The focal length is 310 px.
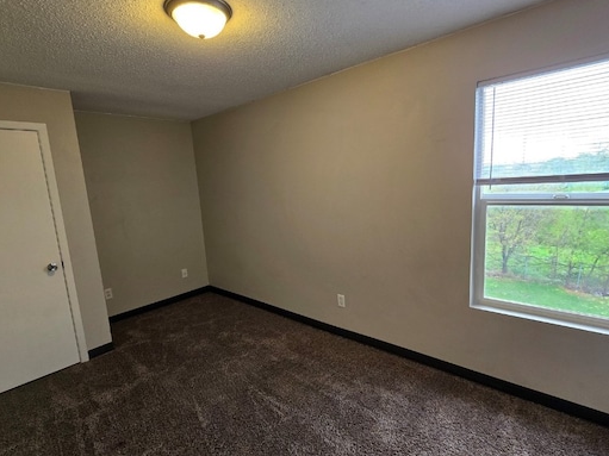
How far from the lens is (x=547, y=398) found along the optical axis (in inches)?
77.6

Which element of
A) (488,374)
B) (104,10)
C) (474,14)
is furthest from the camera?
(488,374)

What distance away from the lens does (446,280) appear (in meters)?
2.24

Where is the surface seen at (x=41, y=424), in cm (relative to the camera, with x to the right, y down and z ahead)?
(-171, 127, 195)

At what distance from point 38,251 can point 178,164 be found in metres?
1.92

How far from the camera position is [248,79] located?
2.52m

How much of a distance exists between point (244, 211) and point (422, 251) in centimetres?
208

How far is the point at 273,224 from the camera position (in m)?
3.34

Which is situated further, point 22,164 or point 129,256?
point 129,256

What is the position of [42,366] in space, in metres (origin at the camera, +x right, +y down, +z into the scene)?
(-2.16, 1.13, 2.47)

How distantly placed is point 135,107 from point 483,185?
3.25 metres

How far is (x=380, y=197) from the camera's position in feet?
8.10

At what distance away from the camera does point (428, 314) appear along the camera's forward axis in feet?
7.82

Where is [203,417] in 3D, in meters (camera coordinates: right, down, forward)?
(-0.66, 1.22, 1.98)

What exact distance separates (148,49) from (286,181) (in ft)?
5.21

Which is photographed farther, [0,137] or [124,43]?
[0,137]

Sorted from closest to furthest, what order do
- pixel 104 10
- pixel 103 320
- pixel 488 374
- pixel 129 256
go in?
1. pixel 104 10
2. pixel 488 374
3. pixel 103 320
4. pixel 129 256

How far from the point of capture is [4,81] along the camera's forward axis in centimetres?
218

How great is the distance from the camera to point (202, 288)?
14.2ft

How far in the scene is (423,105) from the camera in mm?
2155

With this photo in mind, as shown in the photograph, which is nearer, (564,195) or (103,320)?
(564,195)

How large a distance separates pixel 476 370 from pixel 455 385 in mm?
174

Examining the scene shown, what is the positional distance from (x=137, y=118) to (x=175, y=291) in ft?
7.15
